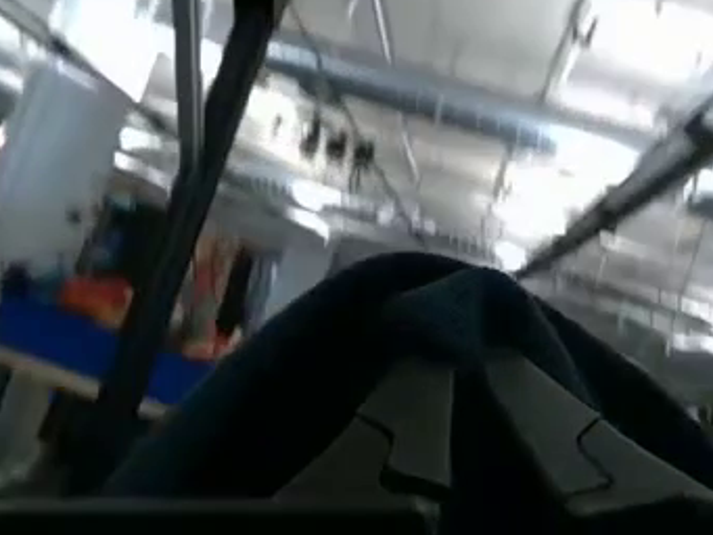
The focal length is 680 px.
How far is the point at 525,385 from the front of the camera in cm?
8.2

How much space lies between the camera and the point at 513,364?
0.090 m

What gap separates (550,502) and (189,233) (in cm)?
68.7

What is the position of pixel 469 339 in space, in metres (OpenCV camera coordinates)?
(0.016, 0.010, 0.096)

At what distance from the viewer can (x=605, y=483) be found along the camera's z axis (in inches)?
2.37

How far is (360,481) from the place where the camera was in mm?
61

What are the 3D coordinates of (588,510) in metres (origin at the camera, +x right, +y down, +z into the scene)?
(0.019, 0.020, 0.055)

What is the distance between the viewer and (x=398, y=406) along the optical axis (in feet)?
0.251

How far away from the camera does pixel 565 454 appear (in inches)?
2.58

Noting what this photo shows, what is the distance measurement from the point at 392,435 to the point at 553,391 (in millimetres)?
23

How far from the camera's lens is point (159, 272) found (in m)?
0.713

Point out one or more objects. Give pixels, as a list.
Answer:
- dark garment [448, 318]

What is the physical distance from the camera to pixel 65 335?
245.2 cm
